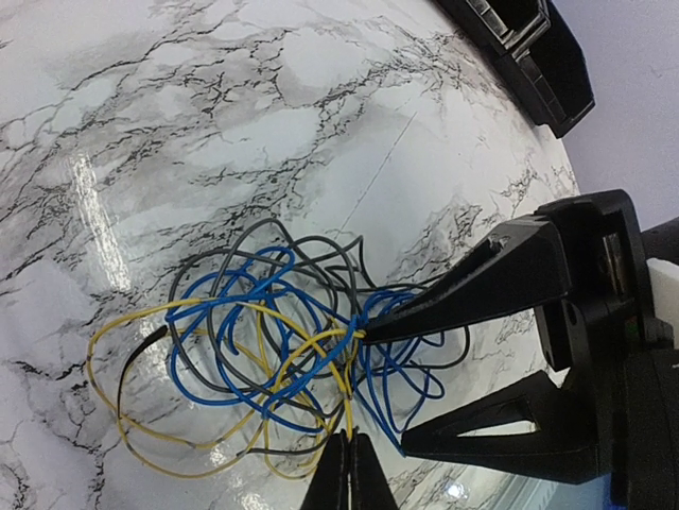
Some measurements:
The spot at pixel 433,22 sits 27.0 cm from the camera.
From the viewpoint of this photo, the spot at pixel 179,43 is 13.6 cm away.
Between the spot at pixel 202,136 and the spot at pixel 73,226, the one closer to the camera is the spot at pixel 73,226.
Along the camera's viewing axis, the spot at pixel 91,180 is 11.1 cm out.
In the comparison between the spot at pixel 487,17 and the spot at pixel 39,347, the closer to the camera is the spot at pixel 39,347.
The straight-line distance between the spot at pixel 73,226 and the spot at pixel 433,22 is 31.8 cm.
